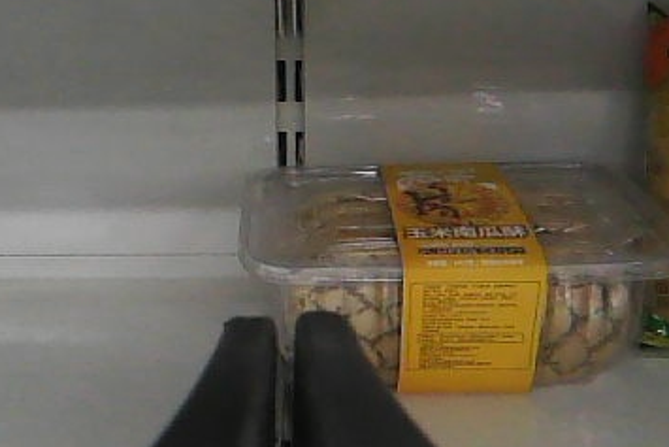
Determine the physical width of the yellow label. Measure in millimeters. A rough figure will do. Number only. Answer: 73
